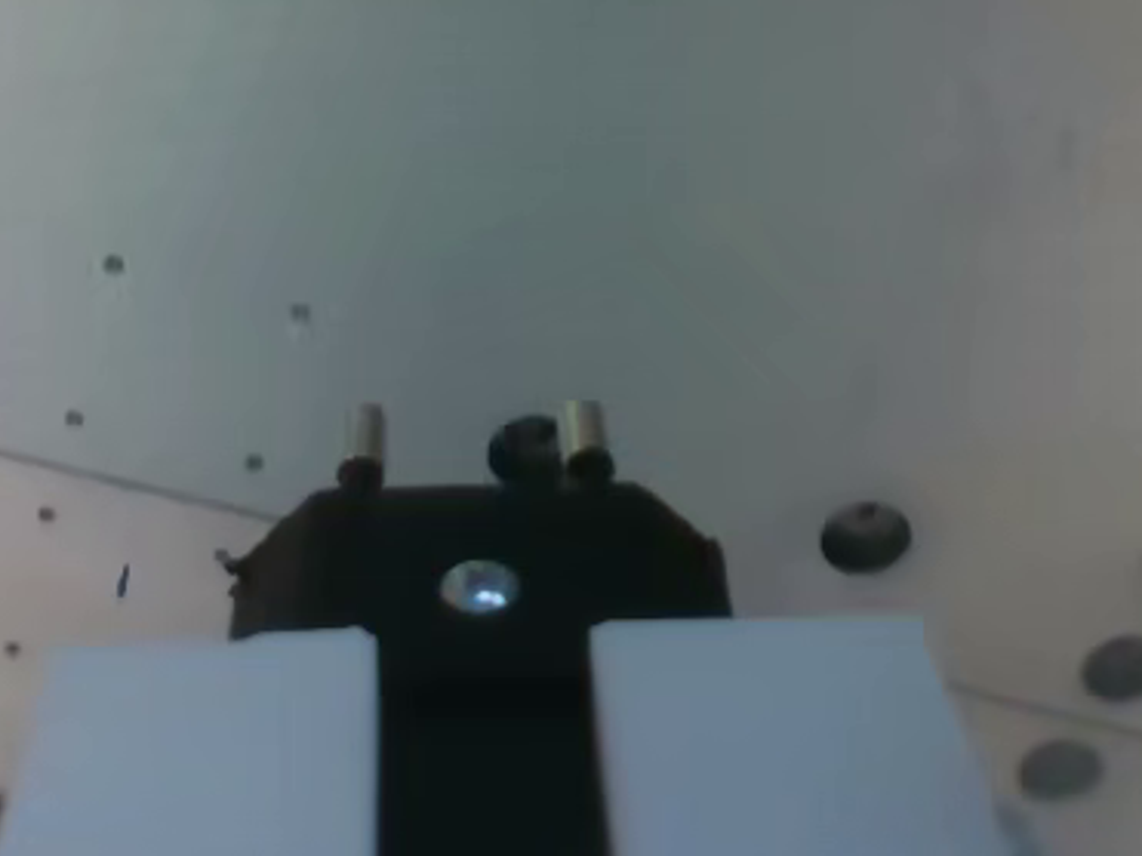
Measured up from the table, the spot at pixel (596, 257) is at 0.0cm.
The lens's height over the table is 29.9cm.
